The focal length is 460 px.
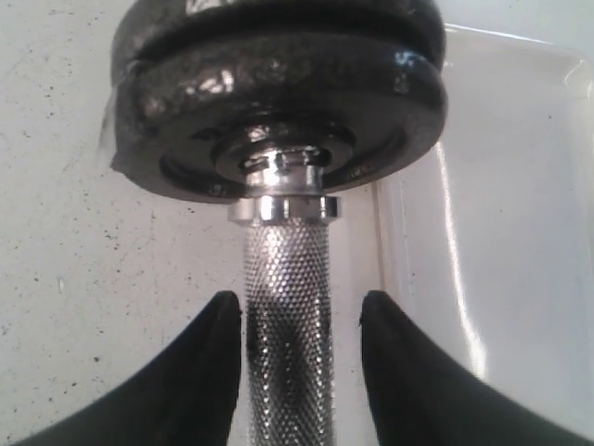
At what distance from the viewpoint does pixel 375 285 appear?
0.649 ft

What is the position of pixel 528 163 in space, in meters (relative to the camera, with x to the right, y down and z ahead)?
(0.138, -0.023, 0.273)

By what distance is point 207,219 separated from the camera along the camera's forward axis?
16.1cm

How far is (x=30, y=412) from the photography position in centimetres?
12.7

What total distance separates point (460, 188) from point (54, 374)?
0.641 feet

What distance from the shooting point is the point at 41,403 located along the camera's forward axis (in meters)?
0.129

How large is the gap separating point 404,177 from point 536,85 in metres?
0.136

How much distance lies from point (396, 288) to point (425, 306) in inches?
0.79

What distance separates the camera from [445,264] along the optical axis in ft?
0.733

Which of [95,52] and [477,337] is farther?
[477,337]

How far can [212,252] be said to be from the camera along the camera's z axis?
0.527 ft

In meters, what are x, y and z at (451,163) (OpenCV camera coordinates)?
(0.080, -0.020, 0.236)

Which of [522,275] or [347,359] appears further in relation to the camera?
[522,275]

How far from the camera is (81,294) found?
0.137 metres

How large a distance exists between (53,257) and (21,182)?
2.4cm

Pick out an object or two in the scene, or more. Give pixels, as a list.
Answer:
- knurled bar (286, 278)

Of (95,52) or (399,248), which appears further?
(399,248)

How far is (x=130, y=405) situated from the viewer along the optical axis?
0.064 metres
